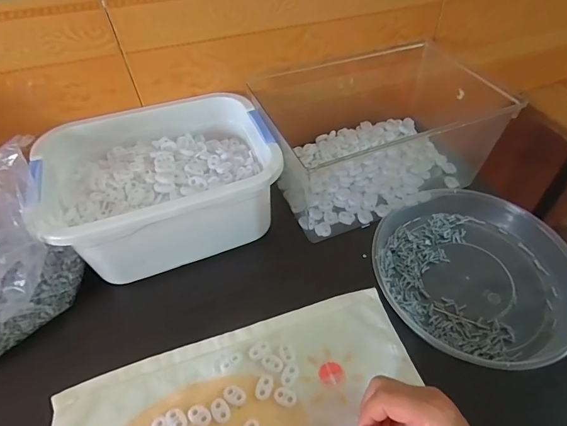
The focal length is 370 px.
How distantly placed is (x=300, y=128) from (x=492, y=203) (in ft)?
0.987

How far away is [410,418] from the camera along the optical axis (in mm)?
270

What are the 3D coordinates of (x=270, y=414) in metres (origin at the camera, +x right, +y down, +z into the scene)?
(-0.011, 0.185, 0.341)

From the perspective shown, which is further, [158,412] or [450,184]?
[450,184]

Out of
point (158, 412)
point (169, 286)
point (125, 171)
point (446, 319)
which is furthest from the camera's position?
point (169, 286)

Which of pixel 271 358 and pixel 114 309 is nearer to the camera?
pixel 271 358

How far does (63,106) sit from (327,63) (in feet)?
1.125

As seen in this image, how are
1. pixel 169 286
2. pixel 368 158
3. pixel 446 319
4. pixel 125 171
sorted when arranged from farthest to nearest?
1. pixel 368 158
2. pixel 169 286
3. pixel 125 171
4. pixel 446 319

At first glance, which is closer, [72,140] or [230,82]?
[72,140]

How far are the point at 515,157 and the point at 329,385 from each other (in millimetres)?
951

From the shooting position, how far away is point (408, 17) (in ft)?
1.754

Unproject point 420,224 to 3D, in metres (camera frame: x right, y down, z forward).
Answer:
(0.188, 0.015, 0.486)

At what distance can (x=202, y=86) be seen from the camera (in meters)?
0.499

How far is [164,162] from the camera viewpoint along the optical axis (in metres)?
0.450

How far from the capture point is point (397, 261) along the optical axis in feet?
1.460

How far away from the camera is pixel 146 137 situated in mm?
500

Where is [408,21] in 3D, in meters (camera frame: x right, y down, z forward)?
(0.189, -0.288, 0.538)

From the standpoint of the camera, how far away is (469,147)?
513 mm

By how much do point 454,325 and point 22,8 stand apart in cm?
54.6

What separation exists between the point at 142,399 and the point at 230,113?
340 millimetres

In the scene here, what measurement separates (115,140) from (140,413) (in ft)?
1.037

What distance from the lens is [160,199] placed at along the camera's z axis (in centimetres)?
42.2

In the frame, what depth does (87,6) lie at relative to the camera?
1.318 feet
